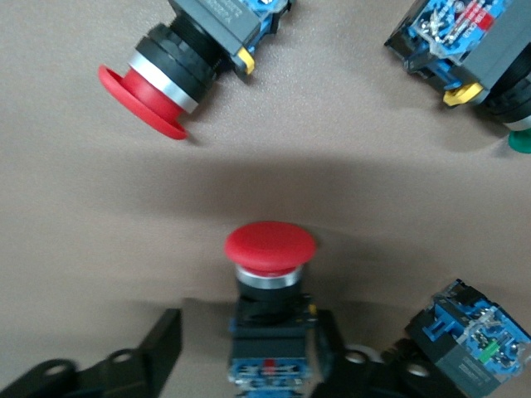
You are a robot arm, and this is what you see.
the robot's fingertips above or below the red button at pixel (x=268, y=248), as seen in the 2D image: below
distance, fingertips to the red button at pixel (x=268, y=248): 0.052 metres
